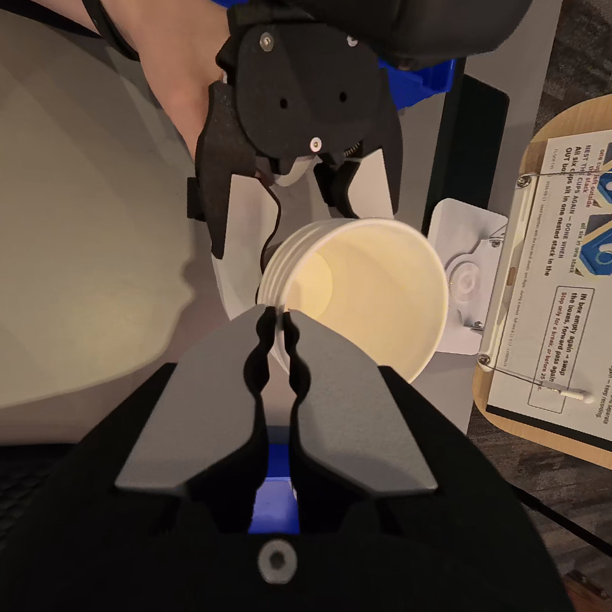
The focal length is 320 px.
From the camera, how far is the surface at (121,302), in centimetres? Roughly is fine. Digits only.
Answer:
34
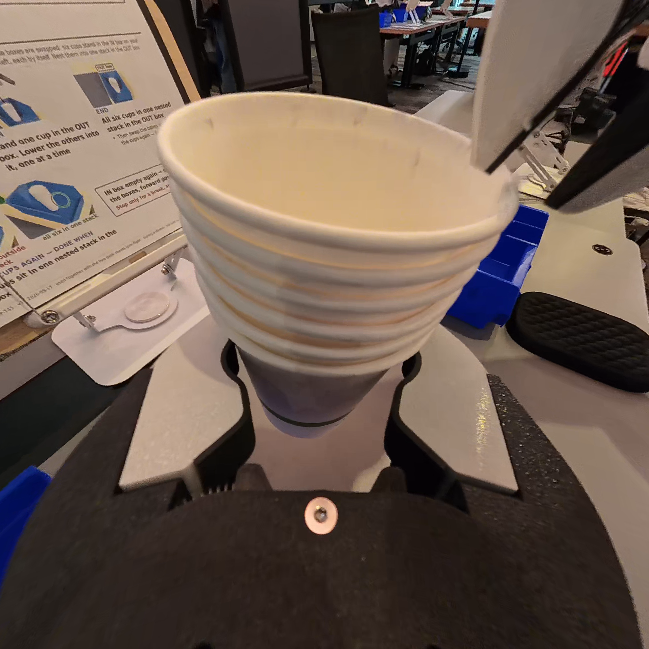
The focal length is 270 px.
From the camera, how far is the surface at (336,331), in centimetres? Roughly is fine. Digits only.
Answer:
6
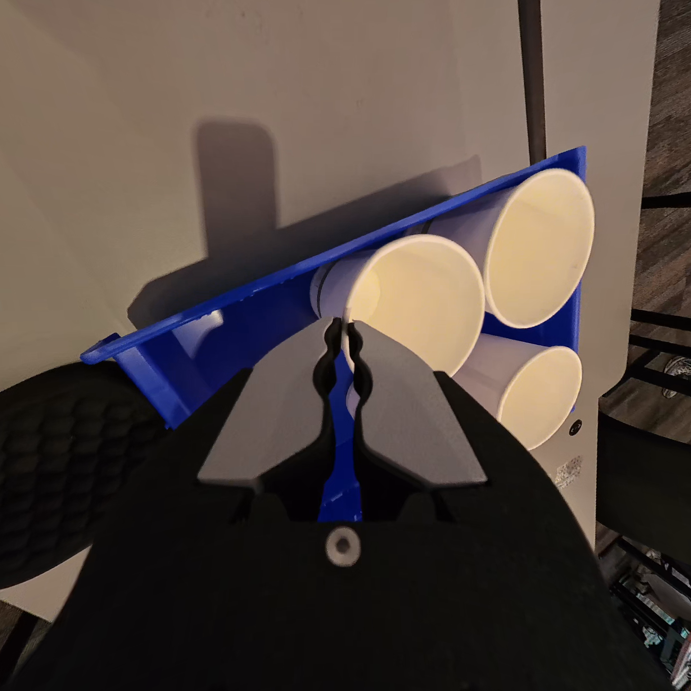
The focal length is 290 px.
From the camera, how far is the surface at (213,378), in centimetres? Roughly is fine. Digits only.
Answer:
23
